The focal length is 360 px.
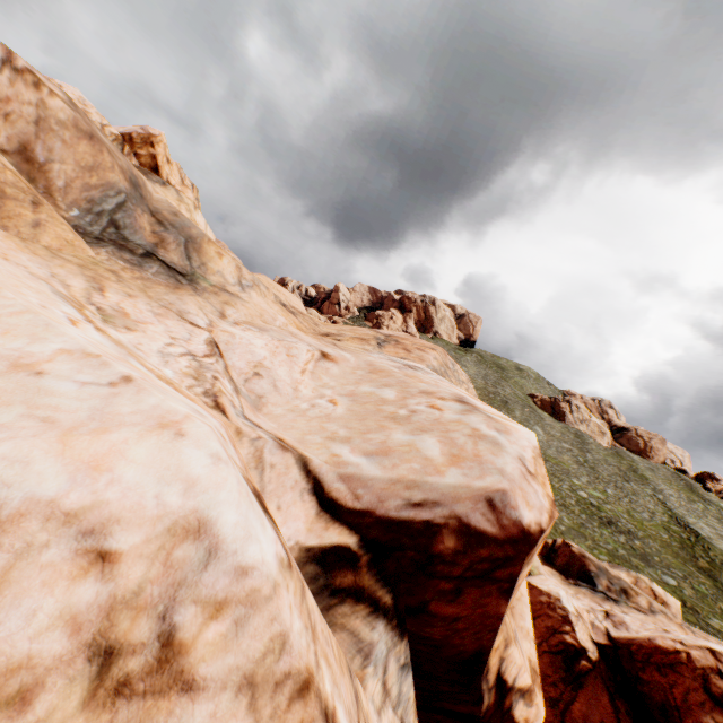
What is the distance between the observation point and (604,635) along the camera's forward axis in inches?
768

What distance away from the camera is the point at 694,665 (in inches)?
636

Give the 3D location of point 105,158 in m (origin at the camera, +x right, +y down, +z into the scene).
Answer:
(-7.10, -5.63, 10.03)

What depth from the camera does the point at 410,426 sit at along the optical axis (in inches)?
310

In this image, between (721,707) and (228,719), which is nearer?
(228,719)

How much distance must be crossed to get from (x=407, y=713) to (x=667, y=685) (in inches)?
751

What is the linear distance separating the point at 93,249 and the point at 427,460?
9.27 meters

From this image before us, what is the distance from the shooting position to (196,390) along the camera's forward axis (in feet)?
19.3

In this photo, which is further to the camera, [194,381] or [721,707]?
[721,707]

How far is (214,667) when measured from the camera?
2.62 meters

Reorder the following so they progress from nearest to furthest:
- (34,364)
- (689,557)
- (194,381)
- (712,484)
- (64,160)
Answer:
(34,364) → (194,381) → (64,160) → (689,557) → (712,484)

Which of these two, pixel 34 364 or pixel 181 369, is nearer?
pixel 34 364

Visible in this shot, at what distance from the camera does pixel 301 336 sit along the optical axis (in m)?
12.3

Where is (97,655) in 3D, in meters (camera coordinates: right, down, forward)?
(-1.65, 1.84, 2.26)

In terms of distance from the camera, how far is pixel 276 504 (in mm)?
5508

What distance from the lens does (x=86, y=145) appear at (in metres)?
9.74

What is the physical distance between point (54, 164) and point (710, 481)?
93.6 meters

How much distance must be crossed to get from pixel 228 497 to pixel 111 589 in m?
0.94

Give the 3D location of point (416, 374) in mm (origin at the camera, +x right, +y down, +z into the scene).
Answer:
(1782, 423, 11758)

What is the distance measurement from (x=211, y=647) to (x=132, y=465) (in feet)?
4.79

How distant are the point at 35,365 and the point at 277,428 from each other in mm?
4471

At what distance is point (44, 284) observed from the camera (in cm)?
587

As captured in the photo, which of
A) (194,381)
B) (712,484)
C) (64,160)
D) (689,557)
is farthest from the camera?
(712,484)
